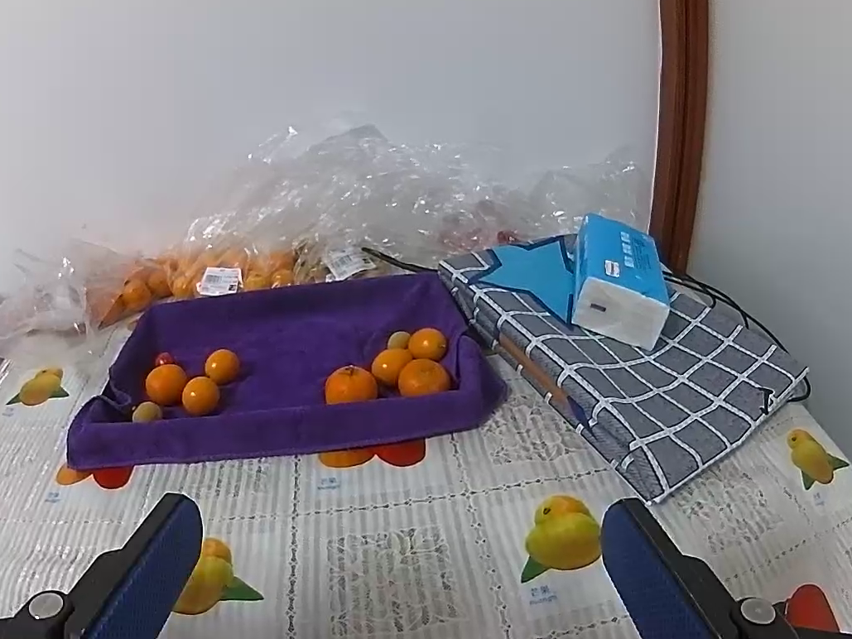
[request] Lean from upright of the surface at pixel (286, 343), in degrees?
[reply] 89 degrees
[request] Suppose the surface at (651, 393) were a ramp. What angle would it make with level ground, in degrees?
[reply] 10 degrees
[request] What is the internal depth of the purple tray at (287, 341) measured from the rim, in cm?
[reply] 3.1 cm
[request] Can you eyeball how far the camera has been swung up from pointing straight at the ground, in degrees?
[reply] 58 degrees
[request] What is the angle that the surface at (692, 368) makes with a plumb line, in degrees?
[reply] 78 degrees
